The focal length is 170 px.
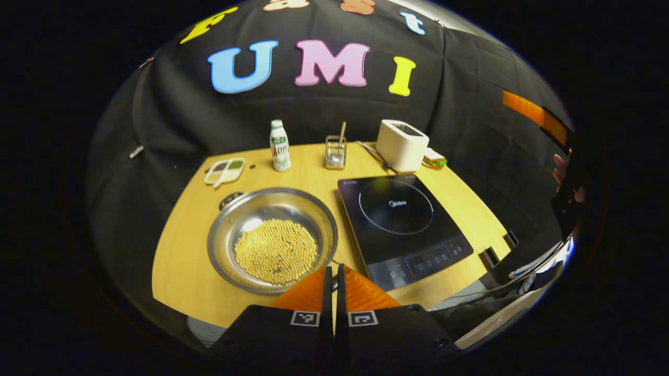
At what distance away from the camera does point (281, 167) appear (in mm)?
583

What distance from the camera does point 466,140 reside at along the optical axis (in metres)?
0.787

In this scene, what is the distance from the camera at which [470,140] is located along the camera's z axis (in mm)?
778

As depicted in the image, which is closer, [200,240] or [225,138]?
[200,240]

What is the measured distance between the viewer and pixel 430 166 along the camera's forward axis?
0.616 meters

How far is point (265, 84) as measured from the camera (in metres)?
0.557

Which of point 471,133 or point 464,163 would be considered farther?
point 464,163

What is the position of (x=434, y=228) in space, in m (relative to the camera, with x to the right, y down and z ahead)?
(0.232, 0.097, 0.331)

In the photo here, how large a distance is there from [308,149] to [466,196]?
2.350 feet

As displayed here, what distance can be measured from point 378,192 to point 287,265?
0.978 feet

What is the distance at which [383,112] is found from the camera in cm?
79.2

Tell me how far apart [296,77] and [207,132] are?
1.733 feet

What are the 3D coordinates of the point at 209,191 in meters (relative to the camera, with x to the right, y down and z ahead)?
(-0.451, -0.002, 0.486)

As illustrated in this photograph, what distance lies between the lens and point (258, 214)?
362 mm

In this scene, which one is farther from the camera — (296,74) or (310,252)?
(296,74)

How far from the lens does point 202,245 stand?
31.7 centimetres

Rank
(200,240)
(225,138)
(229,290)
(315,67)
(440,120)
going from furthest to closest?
(440,120) > (225,138) > (315,67) > (200,240) > (229,290)

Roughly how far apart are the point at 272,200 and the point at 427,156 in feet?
2.009

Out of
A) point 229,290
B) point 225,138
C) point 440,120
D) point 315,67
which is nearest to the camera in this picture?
point 229,290

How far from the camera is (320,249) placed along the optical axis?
1.058 feet

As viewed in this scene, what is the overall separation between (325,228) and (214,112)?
787mm

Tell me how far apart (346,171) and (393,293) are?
46.6cm

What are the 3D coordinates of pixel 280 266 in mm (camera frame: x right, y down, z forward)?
(-106, 168, 289)
